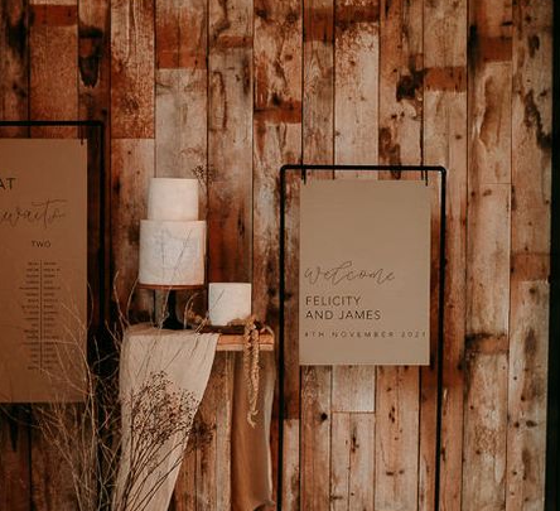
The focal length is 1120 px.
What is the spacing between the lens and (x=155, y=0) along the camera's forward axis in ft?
11.4

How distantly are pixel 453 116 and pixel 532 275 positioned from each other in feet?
1.82

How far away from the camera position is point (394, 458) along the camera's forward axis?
351 centimetres

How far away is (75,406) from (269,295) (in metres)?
0.68

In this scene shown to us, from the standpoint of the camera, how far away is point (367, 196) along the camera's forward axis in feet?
11.0

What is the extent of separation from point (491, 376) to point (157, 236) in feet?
3.77

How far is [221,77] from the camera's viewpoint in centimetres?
348

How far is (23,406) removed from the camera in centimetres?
347

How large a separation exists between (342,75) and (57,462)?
58.7 inches

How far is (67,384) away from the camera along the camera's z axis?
132 inches

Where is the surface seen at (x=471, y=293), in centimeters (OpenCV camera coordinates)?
(60, 12, 351)

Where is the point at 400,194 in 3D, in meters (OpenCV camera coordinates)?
(0.36, -0.18, 3.36)

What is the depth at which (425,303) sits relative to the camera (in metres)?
3.36

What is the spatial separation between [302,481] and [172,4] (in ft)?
5.01

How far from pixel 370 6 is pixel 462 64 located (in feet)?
1.10

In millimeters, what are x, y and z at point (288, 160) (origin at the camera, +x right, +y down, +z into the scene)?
(25, -290, 3475)

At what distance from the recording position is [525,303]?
3.51m

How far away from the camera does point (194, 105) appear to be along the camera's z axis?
11.4ft
